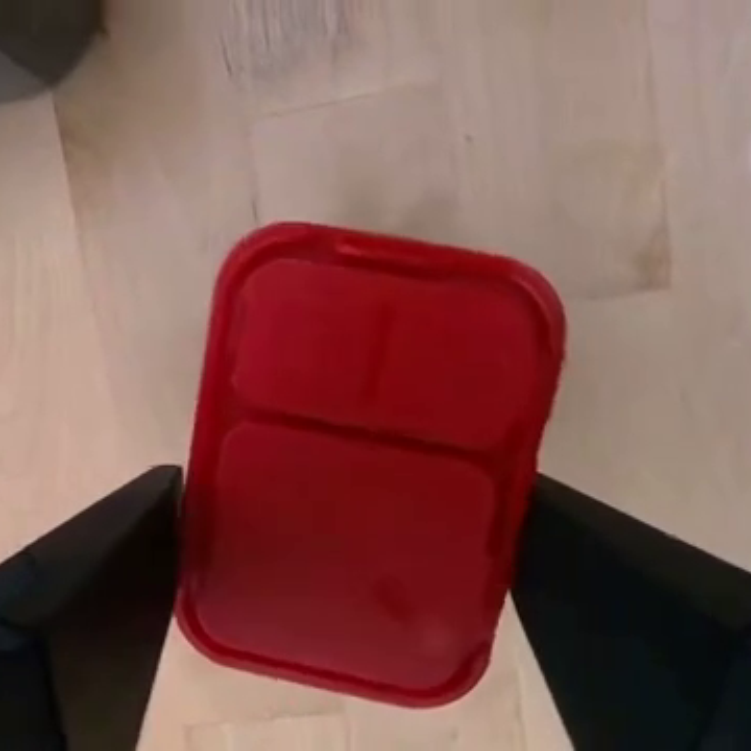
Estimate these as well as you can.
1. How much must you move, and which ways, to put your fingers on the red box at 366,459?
0.1 centimeters to the right; 1.5 centimeters up; 1.5 centimeters back
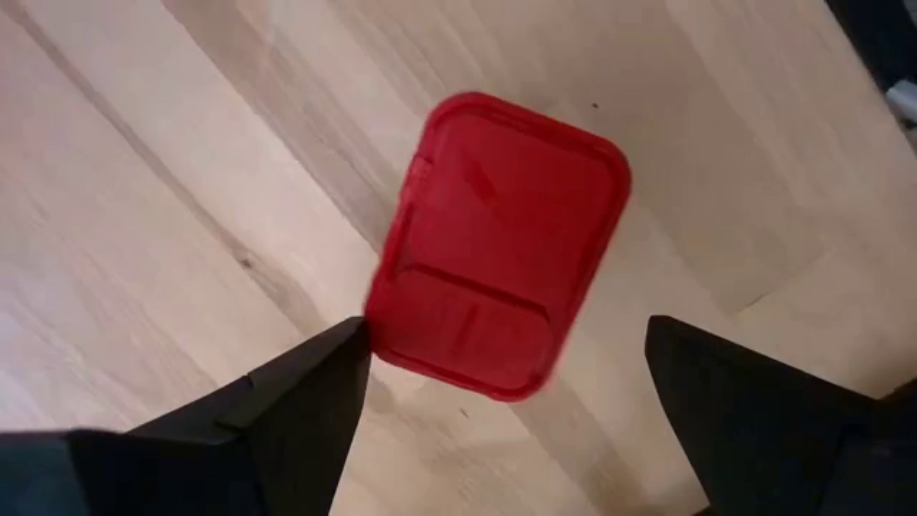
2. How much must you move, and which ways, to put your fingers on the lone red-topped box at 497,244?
0.2 centimeters to the left; 2.5 centimeters up; 0.1 centimeters back
